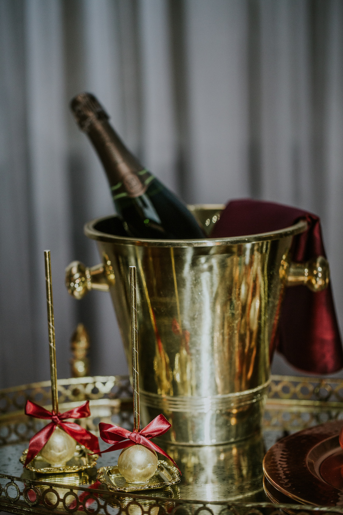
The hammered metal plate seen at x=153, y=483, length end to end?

6.5 cm.

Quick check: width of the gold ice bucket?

20.8 cm.

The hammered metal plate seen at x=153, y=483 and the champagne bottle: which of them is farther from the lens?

The champagne bottle.

